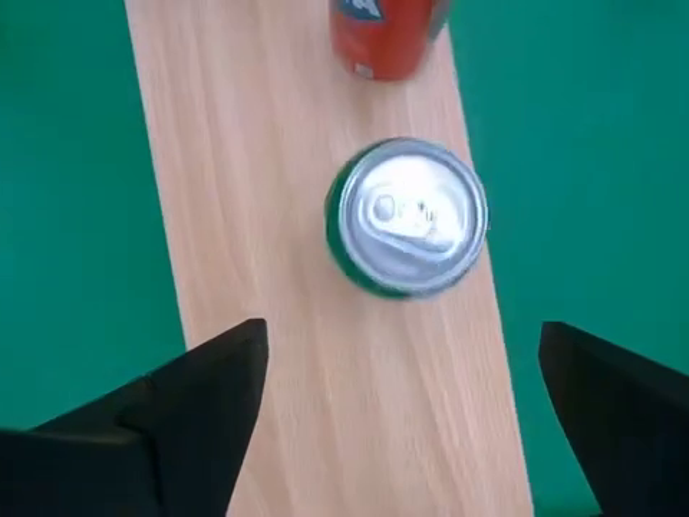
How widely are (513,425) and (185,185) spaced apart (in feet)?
0.828

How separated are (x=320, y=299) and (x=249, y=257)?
51 mm

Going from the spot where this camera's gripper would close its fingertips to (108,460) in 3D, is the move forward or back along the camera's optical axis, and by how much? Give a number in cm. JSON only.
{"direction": "back", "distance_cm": 5.6}

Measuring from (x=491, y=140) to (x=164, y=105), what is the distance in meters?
0.218

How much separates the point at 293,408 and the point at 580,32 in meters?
0.328

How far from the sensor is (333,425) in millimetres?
285

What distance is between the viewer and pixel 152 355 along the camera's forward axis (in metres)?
0.319

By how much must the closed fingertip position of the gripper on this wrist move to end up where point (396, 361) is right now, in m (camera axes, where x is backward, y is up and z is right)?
(-0.180, -0.045, 0.018)

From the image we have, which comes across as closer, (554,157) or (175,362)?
(175,362)

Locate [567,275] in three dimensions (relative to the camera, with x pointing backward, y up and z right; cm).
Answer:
(-32.3, -1.2, 15.8)

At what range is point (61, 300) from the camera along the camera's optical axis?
0.325 meters

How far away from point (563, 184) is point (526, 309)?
93mm

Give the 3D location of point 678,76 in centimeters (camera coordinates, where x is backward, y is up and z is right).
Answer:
(-32.7, 13.2, 24.3)

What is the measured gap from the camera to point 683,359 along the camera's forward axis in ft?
1.051

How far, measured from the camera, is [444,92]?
11.31 inches

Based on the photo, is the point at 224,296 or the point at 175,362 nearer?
the point at 175,362

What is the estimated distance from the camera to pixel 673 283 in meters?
0.322

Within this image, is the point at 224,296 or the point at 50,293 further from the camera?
the point at 50,293

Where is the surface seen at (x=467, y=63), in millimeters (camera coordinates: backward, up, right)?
(-329, 138, 88)

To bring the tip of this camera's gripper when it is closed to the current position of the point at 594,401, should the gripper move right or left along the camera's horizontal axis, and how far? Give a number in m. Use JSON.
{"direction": "right", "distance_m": 0.031}

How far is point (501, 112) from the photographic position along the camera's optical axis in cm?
32.7

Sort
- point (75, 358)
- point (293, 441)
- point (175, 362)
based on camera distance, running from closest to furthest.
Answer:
point (175, 362) → point (293, 441) → point (75, 358)

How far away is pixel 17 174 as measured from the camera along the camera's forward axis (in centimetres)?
32.8

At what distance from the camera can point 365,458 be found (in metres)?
0.283

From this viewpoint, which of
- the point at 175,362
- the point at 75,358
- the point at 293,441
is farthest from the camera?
the point at 75,358

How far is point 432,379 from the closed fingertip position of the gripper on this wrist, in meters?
0.193

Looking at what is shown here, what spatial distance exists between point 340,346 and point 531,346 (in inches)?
5.30
